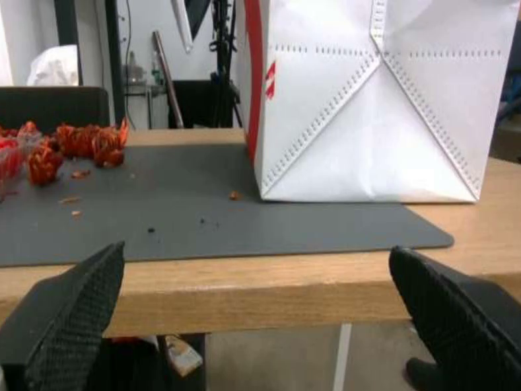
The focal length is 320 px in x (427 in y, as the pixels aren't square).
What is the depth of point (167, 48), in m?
2.62
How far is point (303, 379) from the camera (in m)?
1.26
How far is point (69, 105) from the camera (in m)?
0.67
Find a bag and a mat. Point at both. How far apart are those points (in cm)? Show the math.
Bag: at (373, 98), depth ≈ 26.5 cm
Mat: at (175, 211), depth ≈ 27.2 cm
Difference across the image ≈ 18.1 cm
Depth difference = 27.2 − 26.5 = 0.7 cm
Straight-line distance = √(difference across the image² + depth difference²) = √(18.1² + 0.7²) = 18.1 cm
